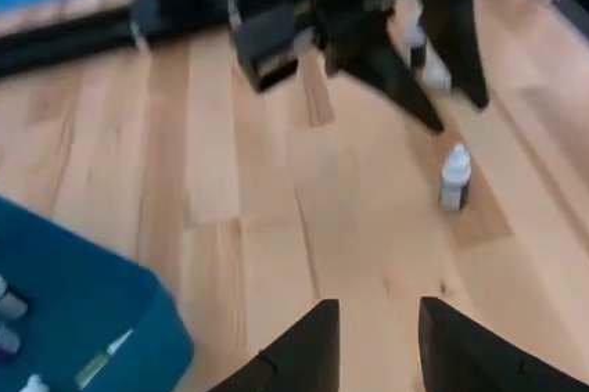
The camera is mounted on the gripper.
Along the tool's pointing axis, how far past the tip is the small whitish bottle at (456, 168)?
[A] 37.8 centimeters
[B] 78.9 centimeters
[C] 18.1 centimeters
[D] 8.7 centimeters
C
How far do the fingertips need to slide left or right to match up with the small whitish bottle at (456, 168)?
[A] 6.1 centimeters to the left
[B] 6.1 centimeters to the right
B
